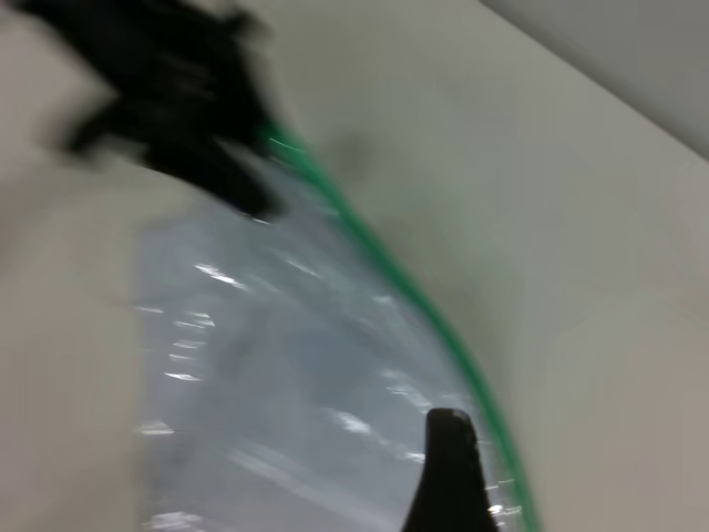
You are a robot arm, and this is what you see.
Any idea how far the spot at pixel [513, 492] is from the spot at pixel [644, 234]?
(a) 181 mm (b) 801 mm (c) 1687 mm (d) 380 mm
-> a
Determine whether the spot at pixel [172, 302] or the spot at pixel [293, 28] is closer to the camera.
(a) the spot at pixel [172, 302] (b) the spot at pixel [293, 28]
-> a
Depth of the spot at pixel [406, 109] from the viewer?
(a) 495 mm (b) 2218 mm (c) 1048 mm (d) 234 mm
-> a
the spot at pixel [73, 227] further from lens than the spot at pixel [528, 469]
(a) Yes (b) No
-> a
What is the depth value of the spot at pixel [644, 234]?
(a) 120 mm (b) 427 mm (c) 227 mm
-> b
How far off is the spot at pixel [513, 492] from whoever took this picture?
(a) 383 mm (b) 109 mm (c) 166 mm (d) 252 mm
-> a
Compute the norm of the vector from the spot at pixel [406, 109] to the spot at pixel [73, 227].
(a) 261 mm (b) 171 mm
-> a
